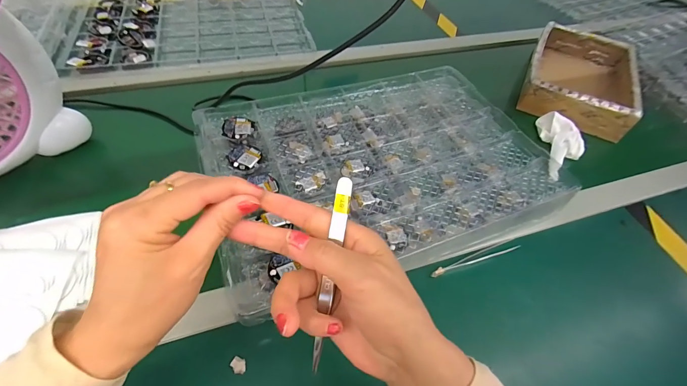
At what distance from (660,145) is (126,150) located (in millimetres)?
930

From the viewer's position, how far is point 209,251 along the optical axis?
19.0 cm

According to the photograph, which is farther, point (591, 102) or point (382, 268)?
point (591, 102)

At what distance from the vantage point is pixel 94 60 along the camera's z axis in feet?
1.898

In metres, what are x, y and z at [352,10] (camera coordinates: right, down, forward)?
(0.026, -0.504, 0.904)

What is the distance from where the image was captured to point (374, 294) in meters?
0.177

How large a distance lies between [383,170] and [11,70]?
1.501 feet

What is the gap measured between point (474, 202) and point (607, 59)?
553 millimetres

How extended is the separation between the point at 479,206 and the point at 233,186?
322 millimetres

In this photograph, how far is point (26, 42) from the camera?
378 millimetres

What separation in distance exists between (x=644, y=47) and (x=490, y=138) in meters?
0.672

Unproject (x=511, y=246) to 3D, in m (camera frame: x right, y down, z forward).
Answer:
(0.214, 0.068, 0.415)

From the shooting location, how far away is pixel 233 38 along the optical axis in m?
0.653

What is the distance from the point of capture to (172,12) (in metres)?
0.702

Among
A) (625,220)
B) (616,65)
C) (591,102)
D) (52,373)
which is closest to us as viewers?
(52,373)

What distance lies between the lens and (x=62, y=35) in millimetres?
592

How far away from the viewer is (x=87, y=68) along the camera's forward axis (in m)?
0.564

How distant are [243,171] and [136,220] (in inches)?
9.75

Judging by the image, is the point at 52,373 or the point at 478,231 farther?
the point at 478,231

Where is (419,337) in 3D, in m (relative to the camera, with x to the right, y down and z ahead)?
(0.043, 0.081, 0.183)

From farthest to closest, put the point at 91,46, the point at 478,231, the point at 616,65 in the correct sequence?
the point at 616,65, the point at 91,46, the point at 478,231

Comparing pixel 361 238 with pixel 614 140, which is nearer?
pixel 361 238

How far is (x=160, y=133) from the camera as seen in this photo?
0.545 metres
